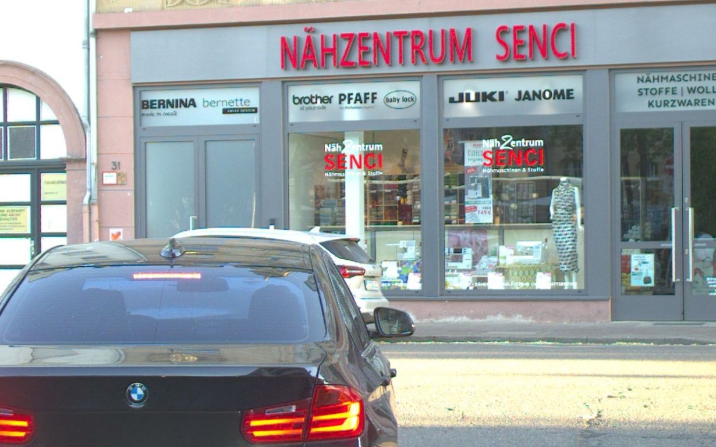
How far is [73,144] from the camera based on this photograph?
30.9 metres

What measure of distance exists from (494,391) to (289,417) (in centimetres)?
939

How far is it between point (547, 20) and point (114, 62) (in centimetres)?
675

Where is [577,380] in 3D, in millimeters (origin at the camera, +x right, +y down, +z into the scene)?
(1857, 1322, 16895)

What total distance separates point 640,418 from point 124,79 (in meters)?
17.7

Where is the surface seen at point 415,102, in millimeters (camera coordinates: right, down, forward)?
(841, -1741, 28873)

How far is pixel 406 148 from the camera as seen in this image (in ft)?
106

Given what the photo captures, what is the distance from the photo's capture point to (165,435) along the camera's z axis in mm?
6720

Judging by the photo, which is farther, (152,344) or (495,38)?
(495,38)

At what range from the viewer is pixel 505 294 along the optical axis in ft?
93.1

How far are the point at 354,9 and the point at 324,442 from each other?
22.5 metres

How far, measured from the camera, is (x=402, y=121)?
28910 mm

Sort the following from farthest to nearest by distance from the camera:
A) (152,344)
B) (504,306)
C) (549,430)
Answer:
(504,306) > (549,430) > (152,344)

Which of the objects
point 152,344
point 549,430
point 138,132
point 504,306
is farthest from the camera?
point 138,132

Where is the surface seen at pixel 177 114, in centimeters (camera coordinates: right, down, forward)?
(-274, -165, 3026)

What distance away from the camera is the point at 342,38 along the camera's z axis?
29039mm

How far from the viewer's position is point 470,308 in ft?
93.5

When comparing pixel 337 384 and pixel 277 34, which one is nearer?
pixel 337 384

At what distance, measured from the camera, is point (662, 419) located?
13.8 meters

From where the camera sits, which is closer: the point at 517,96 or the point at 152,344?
the point at 152,344

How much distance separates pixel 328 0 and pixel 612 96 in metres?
4.47

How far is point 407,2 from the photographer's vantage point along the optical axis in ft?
93.8

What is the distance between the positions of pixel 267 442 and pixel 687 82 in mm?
21589
